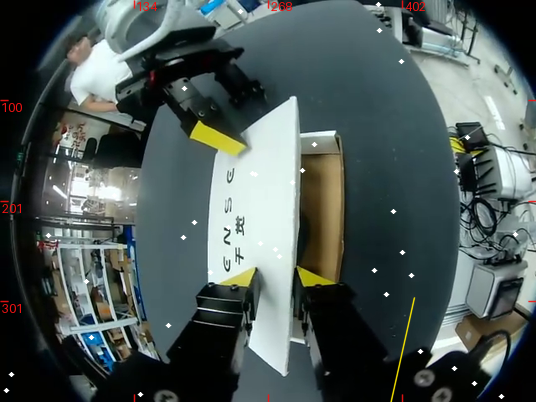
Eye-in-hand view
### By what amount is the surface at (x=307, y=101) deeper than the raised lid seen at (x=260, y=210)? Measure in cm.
The additional distance from the camera to the surface at (x=307, y=101), beyond the raised lid seen at (x=260, y=210), is 8.2 centimeters.

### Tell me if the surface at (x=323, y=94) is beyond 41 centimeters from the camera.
no

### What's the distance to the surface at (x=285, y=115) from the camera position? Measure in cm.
The range from the camera to the surface at (x=285, y=115) is 11.0 centimeters.

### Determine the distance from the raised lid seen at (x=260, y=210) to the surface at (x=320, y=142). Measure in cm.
Measured point to point, the raised lid seen at (x=260, y=210) and the surface at (x=320, y=142) are 9.3 centimeters apart.

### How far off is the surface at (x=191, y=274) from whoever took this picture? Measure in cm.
The distance between the lens and the surface at (x=191, y=274) is 27.3 centimeters.

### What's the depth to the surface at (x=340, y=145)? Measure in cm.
Seen from the camera, the surface at (x=340, y=145) lies at a depth of 16.4 centimeters.

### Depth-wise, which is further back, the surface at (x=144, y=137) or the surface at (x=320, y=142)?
For the surface at (x=144, y=137) versus the surface at (x=320, y=142), the deeper object is the surface at (x=144, y=137).

